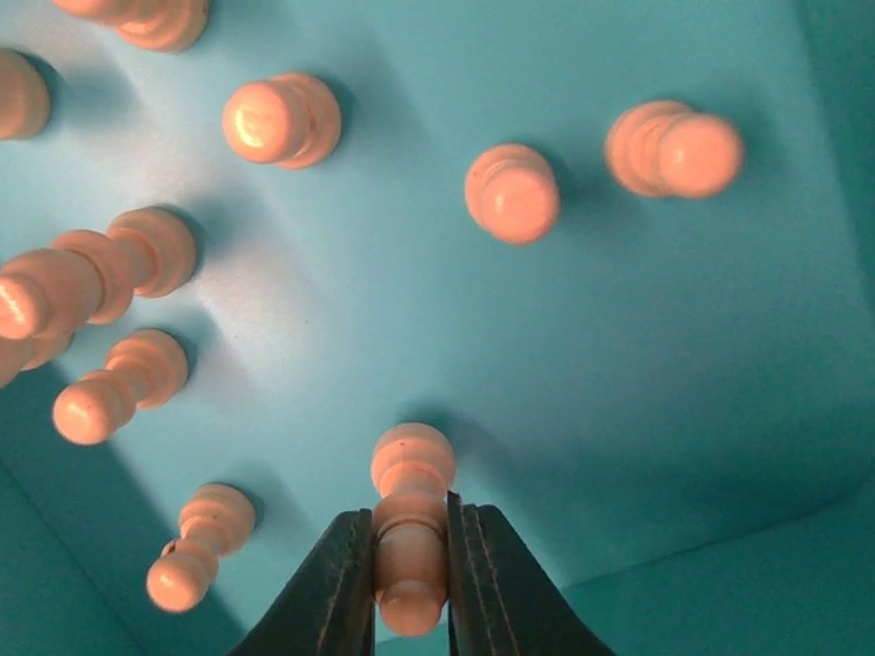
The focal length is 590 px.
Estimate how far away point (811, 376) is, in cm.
11.4
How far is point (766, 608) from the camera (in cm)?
10.8
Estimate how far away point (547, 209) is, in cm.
8.2
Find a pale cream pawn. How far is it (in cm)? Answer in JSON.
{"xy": [219, 515], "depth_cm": 12.8}
